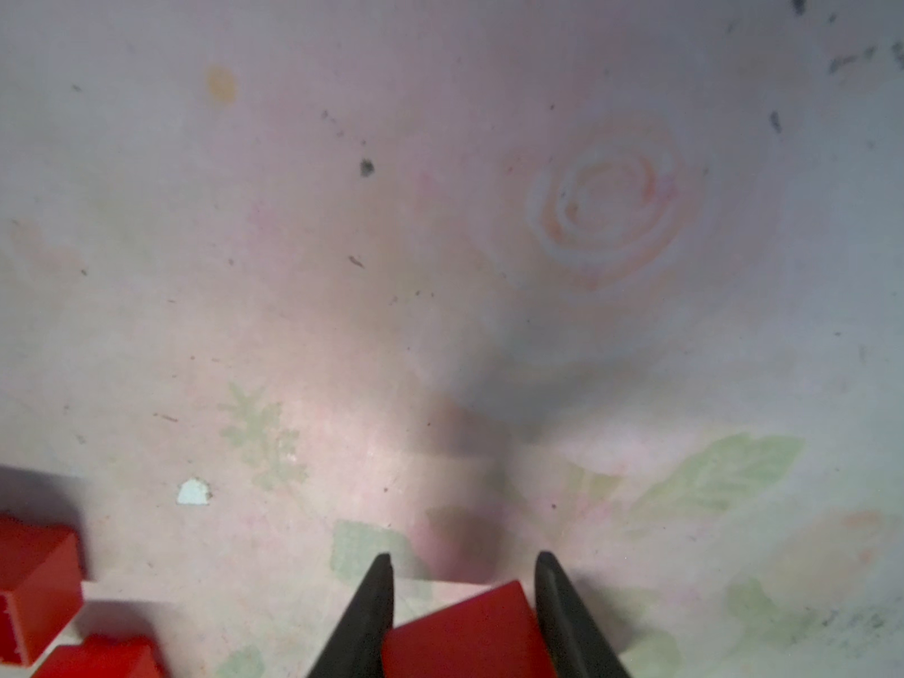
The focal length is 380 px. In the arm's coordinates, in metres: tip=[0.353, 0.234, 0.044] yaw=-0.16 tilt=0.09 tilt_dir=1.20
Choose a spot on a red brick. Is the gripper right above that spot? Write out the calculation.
Red brick: at (466, 634)
Where the gripper would land: (458, 569)
Error right in the image: about 0.002 m
Error up in the image: about 0.001 m
Image right, in the arm's axes = (cos(yaw), sin(yaw)) = (cos(-0.16), sin(-0.16)) = (0.987, -0.159)
Image up, in the arm's axes = (-sin(yaw), cos(yaw)) = (0.159, 0.987)
Move = error right * image right + error up * image up = 0.002 * (0.987, -0.159) + 0.001 * (0.159, 0.987) = (0.002, 0.001) m
Goal = tip + move = (0.353, 0.234) + (0.002, 0.001) = (0.355, 0.235) m
Length of the move = sqrt(0.002^2 + 0.001^2) = 0.002 m
Lined up (within 0.02 m)? 0.002 < 0.02, so yes
